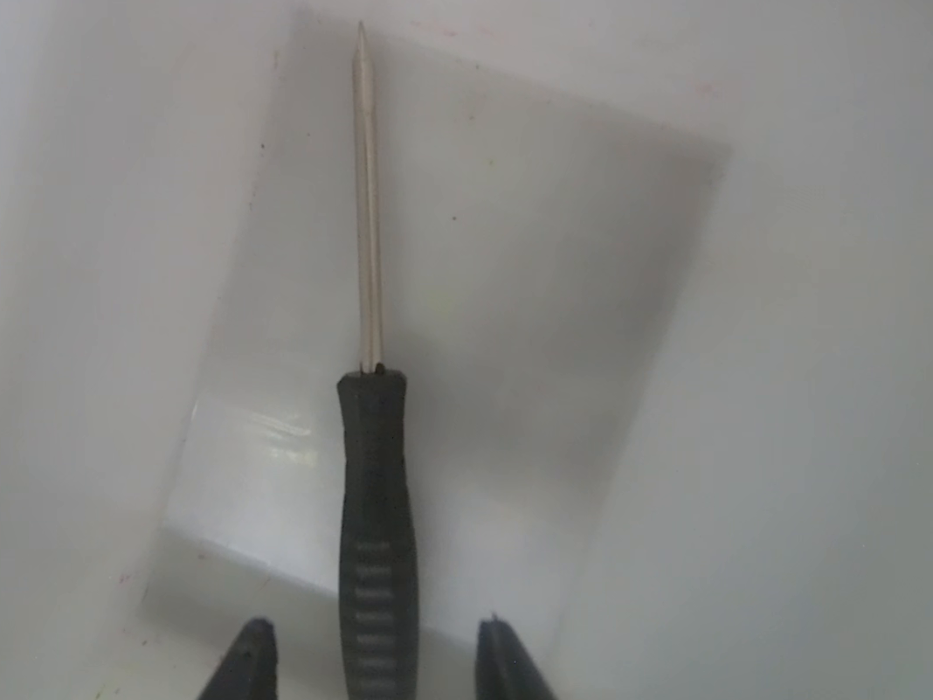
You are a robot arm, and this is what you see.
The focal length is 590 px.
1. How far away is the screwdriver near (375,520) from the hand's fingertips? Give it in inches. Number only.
1.6
